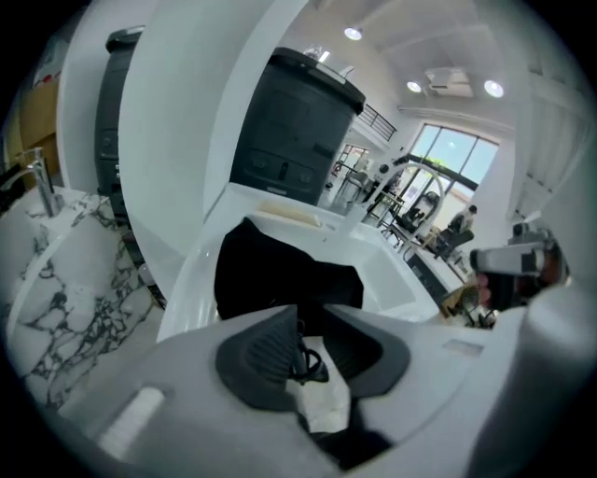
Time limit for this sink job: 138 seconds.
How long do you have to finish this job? 138 seconds
Distance from camera to the point at column 271, row 272: does it exceed 30 centimetres? no
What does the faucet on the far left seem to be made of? It seems to be made of shiny metal.
I need the actual distance from the spot at column 218, row 135 to the spot at column 206, row 147, not the on-screen one. 4.0 centimetres
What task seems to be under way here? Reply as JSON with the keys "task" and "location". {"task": "handling a black item with a gripper", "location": "at a white sink"}
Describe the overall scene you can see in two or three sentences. A fisheye view looks past a gripper toward a white sink with a tall curved faucet, with dark lidded storage bins behind a white panel. To the left is a surface with black-and-white marble veining and another faucet. In the background is a bright, high-ceilinged room with large windows, ceiling lights and at least one person.
Taking depth into account, what's the distance between the spot at column 309, row 246 and the point at column 271, row 272? 31.3 centimetres
Tell me which of the spot at column 206, row 147 and the spot at column 292, row 122 is more distant from the lens. the spot at column 292, row 122
